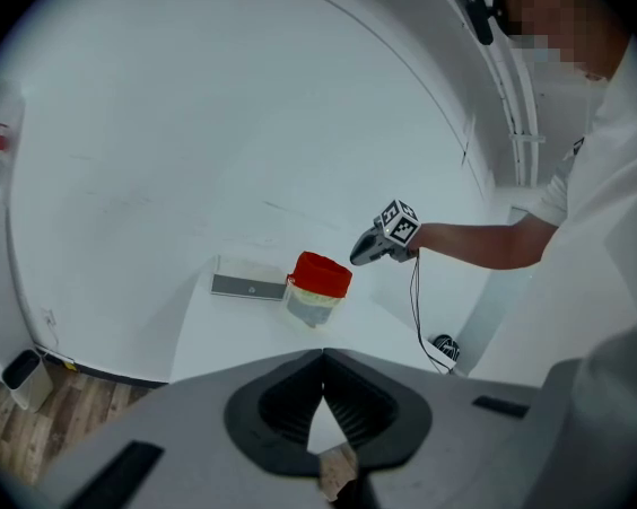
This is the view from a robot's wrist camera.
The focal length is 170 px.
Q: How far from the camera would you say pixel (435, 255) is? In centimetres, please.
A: 114.4
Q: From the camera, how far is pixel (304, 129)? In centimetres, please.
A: 56.4
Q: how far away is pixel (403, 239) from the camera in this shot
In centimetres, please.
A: 36.4
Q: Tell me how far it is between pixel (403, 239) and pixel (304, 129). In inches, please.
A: 21.2
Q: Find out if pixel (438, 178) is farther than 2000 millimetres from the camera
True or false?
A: false
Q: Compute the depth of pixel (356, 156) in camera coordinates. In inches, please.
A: 26.8
